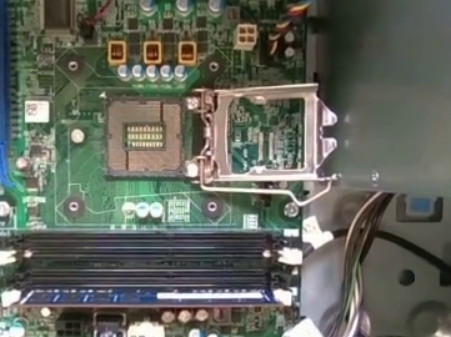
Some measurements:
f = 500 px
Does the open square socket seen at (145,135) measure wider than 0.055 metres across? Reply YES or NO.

NO

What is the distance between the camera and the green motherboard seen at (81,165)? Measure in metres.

From the viewpoint of this photo, the green motherboard seen at (81,165) is 0.269 metres away.

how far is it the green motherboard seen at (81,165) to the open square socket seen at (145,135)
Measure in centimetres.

The straight-line distance between the green motherboard seen at (81,165) and the open square socket seen at (145,135) is 3.8 centimetres.

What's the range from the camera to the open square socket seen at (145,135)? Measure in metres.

The open square socket seen at (145,135) sits 0.267 metres from the camera.

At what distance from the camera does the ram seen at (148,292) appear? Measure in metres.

Measured from the camera, the ram seen at (148,292) is 0.262 metres away.

